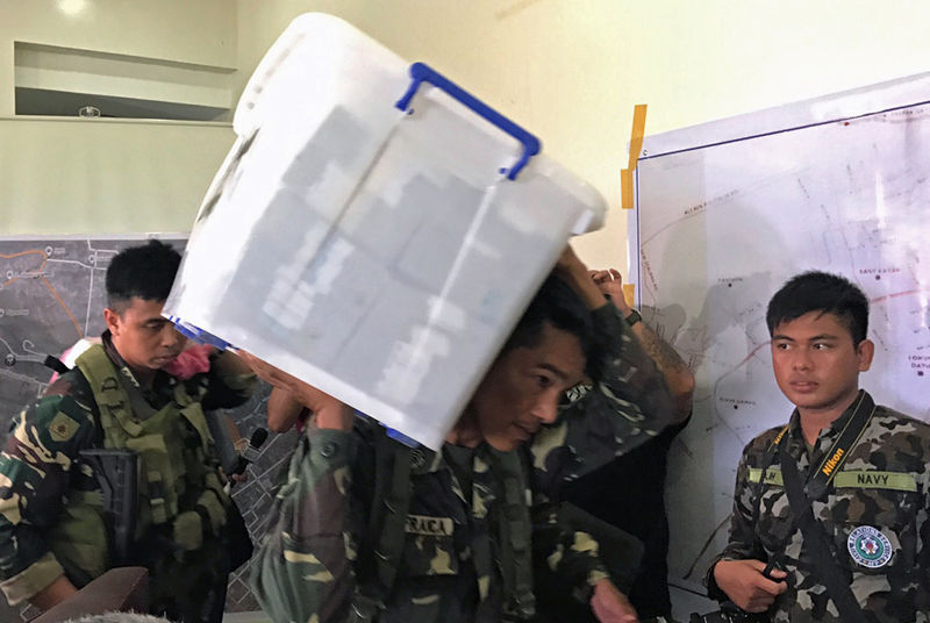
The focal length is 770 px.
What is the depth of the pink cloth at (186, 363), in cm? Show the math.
Opposite edges: (210, 346), (178, 378)
Physical span ≈ 9.1 cm
Span in pixels = sqrt((210 - 178)^2 + (378 - 346)^2) = 45 px
Depth = focal length * physical span / span in pixels = 770 * 9.1 / 45 = 155.7 cm
